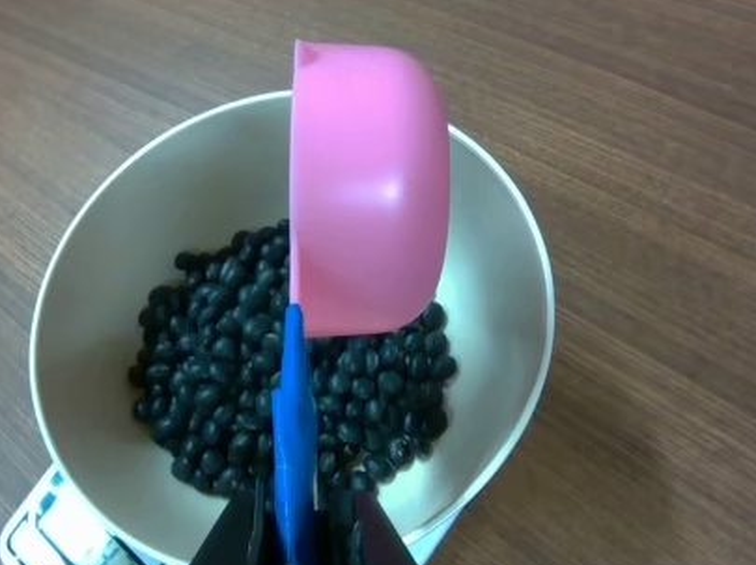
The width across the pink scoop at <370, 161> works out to 3.5 centimetres.
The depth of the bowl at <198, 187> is 24.5 centimetres.
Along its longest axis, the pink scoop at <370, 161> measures 6.9 centimetres.
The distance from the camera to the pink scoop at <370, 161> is 12.9 centimetres.
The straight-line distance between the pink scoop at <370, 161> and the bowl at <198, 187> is 13.1 centimetres.
